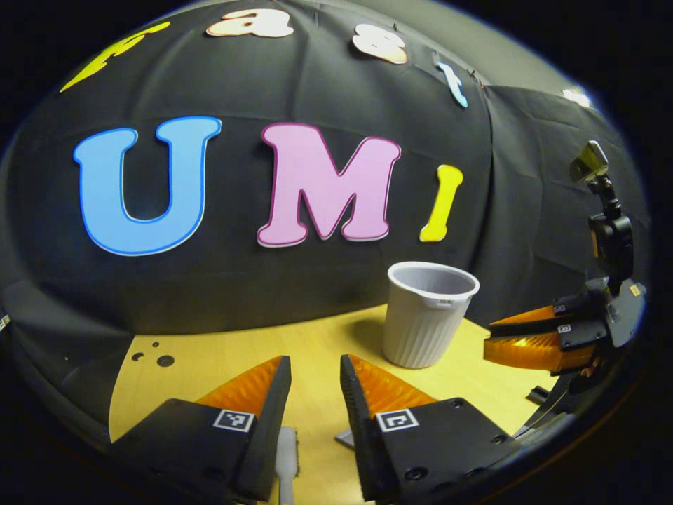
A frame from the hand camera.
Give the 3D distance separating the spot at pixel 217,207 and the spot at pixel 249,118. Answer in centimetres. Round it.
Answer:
The spot at pixel 249,118 lies at a distance from the spot at pixel 217,207 of about 22 cm.
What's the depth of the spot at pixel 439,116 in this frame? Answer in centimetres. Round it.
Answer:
In this image, the depth of the spot at pixel 439,116 is roughly 57 cm.
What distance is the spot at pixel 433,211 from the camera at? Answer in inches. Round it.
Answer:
The camera sees the spot at pixel 433,211 at a depth of 28 in.
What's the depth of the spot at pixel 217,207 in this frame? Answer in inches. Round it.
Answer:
The camera is separated from the spot at pixel 217,207 by 16 in.
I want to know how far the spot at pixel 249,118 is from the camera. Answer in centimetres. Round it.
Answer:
The distance between the lens and the spot at pixel 249,118 is 35 cm.
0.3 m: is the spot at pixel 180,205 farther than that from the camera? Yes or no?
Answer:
yes
